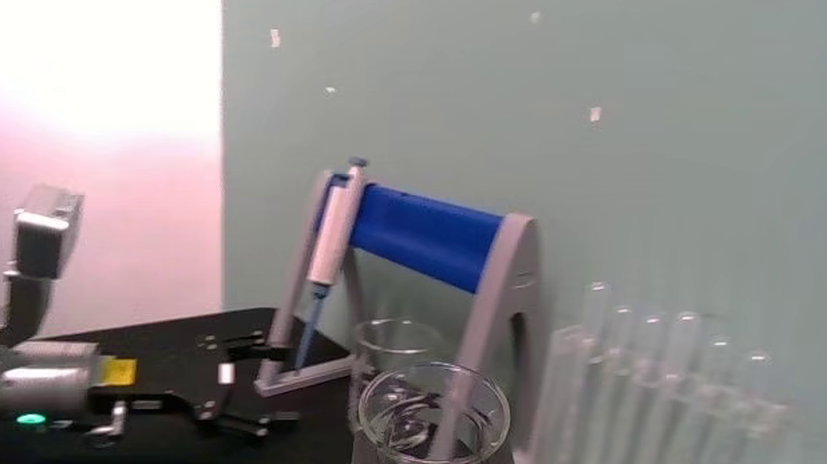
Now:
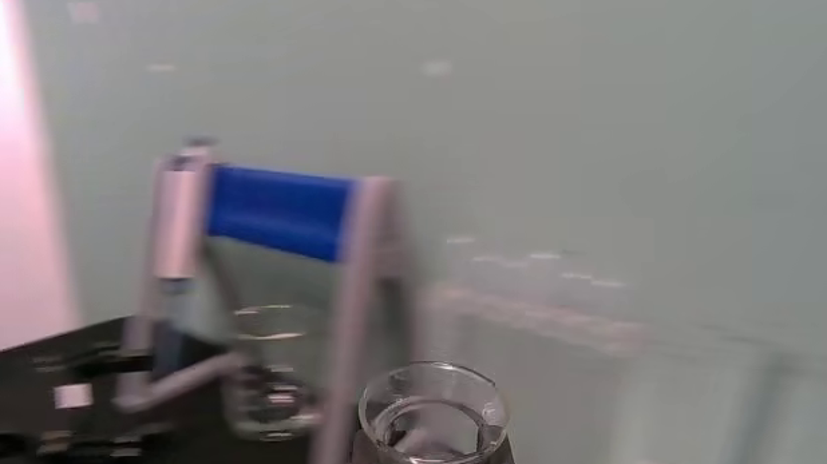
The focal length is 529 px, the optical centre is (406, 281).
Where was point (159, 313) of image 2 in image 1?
[303, 312]
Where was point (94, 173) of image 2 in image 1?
[264, 179]
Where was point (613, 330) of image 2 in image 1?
[754, 408]
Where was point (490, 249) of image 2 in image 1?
[627, 300]
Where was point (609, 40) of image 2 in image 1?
[791, 103]
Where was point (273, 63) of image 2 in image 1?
[437, 97]
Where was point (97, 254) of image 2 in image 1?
[254, 250]
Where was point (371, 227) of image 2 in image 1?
[510, 264]
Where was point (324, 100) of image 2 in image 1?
[479, 136]
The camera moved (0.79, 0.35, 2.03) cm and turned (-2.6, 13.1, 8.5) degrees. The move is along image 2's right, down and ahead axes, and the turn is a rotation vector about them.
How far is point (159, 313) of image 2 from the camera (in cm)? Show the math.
In image 1: (303, 312)
Lens distortion: small
With the camera's turn undone = (303, 312) rotated by (2.6, -13.1, -8.5) degrees = (175, 315)
Parallax in x = 175 − 159 = 16 px
Pixels from centre = 175 − 406 = -231 px
Depth = (focal length × move right − pixels from centre × move ahead) / parallax = (529 × 0.79 − (-231) × 2.03) / 16 = (417.91 − (-468.93)) / 16 = 886.84 / 16 = 55.4 cm
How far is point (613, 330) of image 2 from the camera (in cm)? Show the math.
In image 1: (754, 408)
Lens distortion: small
With the camera's turn undone = (754, 408) rotated by (2.6, -13.1, -8.5) degrees = (610, 332)
Parallax in x = 610 − 613 = -3 px, too small to triangulate
Estimated depth ≈ 37.3 cm
